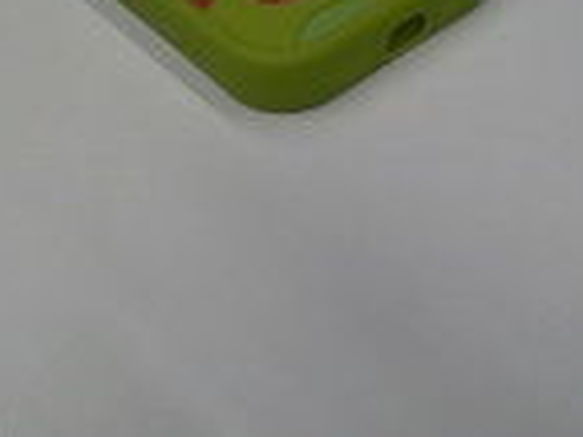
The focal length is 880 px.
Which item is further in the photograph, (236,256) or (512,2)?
(512,2)

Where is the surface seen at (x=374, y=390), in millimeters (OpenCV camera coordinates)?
(14, 29, 147)

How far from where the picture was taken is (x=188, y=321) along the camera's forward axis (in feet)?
0.519

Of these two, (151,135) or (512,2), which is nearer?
(151,135)

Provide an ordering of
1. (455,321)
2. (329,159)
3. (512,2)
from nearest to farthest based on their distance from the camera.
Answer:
(455,321), (329,159), (512,2)

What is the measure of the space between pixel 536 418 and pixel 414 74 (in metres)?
0.085

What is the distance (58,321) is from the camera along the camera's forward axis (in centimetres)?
16.0

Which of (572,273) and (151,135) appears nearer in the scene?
(572,273)

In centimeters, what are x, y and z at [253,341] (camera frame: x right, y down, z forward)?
(-0.7, 2.2, 15.4)

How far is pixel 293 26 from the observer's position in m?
0.191

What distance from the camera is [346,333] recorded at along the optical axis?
0.507 feet

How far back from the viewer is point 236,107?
0.192 meters

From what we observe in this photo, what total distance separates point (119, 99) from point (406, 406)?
95mm

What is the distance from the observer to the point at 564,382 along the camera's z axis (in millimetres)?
146

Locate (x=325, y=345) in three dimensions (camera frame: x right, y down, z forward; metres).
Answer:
(0.006, 0.022, 0.153)

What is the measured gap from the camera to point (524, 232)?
0.546 feet

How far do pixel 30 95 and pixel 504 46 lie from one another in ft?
0.348

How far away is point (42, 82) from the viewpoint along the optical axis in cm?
20.0

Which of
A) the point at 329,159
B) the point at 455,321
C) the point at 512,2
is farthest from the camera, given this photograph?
the point at 512,2

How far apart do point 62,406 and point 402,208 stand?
0.073 metres

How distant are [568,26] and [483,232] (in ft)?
0.215

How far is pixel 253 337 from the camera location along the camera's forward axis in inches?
6.10

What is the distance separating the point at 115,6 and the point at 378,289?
10.3 cm
